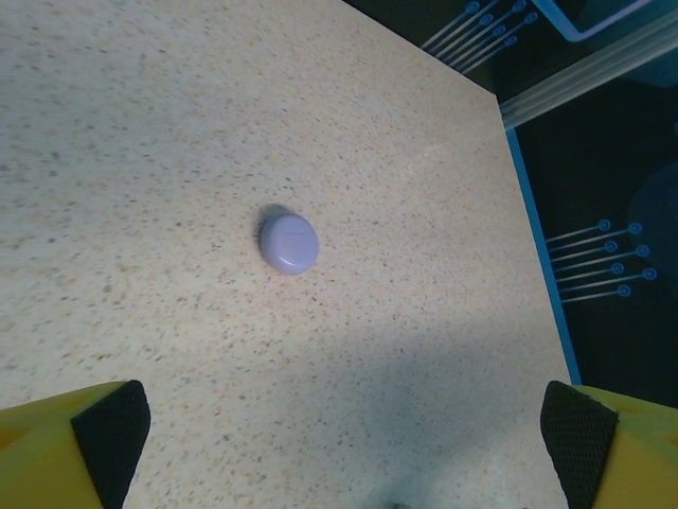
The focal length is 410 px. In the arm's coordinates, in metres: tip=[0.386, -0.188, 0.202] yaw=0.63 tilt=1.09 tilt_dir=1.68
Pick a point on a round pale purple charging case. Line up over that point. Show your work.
Round pale purple charging case: pixel (288, 242)
Spot straight below the gripper: (108, 417)
Error right in the image ~ 0.095 m
Error up in the image ~ 0.126 m
Image right, in the arm's axes = (cos(yaw), sin(yaw)) = (cos(0.63), sin(0.63)) = (0.808, 0.589)
Image up, in the arm's axes = (-sin(yaw), cos(yaw)) = (-0.589, 0.808)
Move = error right * image right + error up * image up = 0.095 * (0.808, 0.589) + 0.126 * (-0.589, 0.808) = (0.003, 0.158) m
New position = tip + move = (0.386, -0.188) + (0.003, 0.158) = (0.389, -0.030) m
Distance to move = sqrt(0.003**2 + 0.158**2) = 0.158 m
Lined up already (within 0.02 m)? 0.158 >= 0.02, so no
